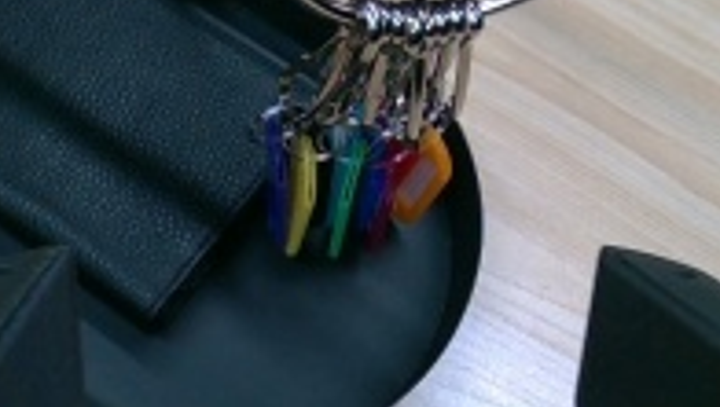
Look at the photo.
Compute the depth of point (27,232) in camera coordinates.
approx. 23.4 cm
I'd like the distance from the camera to point (405,331).
approx. 25.4 cm
What's the z-distance of point (159,45) from the camera?
approx. 27.6 cm
